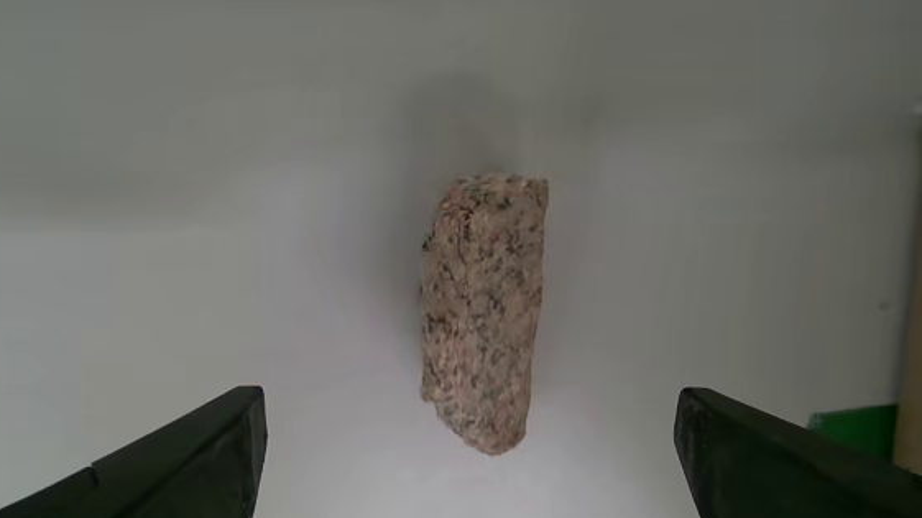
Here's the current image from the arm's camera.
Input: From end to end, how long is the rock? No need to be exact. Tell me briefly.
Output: About 57 millimeters, I think.
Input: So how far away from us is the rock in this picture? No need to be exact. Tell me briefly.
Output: Close to 128 millimeters.
